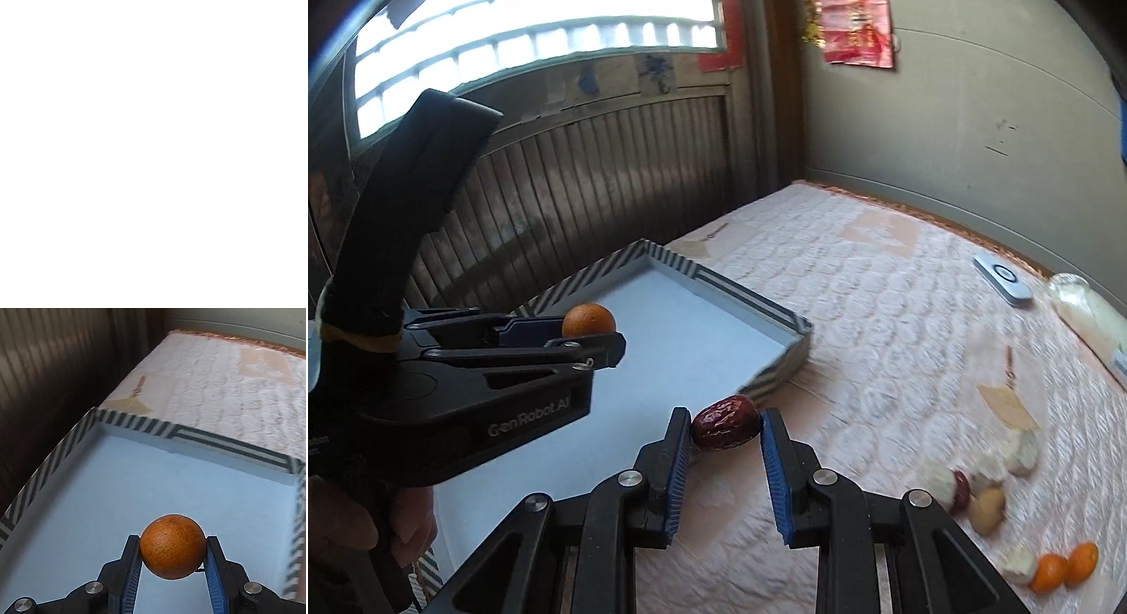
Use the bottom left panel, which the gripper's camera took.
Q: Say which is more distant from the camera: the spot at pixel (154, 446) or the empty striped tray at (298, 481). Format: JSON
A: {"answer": "spot at pixel (154, 446)"}
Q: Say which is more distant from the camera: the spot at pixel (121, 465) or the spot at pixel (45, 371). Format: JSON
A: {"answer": "spot at pixel (45, 371)"}
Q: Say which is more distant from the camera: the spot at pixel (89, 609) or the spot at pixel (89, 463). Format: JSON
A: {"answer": "spot at pixel (89, 463)"}
